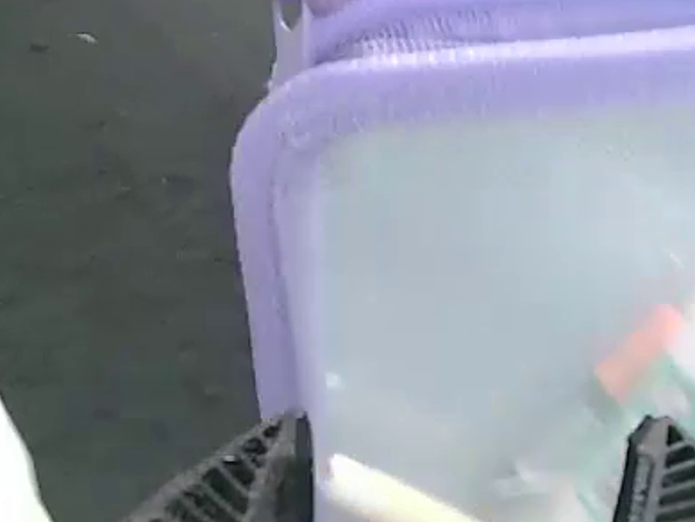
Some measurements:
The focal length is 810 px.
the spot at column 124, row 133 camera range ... 0.49 m
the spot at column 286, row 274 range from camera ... 0.17 m
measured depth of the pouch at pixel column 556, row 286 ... 0.17 m
